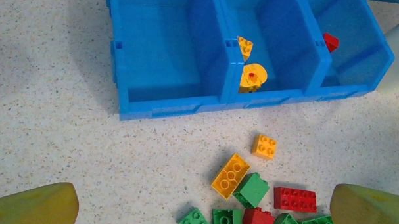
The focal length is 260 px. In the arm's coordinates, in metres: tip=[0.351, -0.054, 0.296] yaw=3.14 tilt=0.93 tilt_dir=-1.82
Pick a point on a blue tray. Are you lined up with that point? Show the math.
Blue tray: pixel (161, 105)
Going straight down, the gripper lands at: (138, 211)
Offset right in the image ≈ 0.012 m
Offset up in the image ≈ 0.133 m
Image right, in the arm's axes = (cos(yaw), sin(yaw)) = (cos(3.14), sin(3.14)) = (-1.000, 0.002)
Image up, in the arm's axes = (-sin(yaw), cos(yaw)) = (-0.002, -1.000)
Move = offset right × image right + offset up × image up = 0.012 × (-1.000, 0.002) + 0.133 × (-0.002, -1.000) = (-0.012, -0.133) m
Target = tip + move = (0.351, -0.054) + (-0.012, -0.133) = (0.339, -0.187) m
Length of the move = √((-0.012)² + (-0.133)²) = 0.134 m
Lined up (within 0.02 m)? 0.134 ≥ 0.02, so no
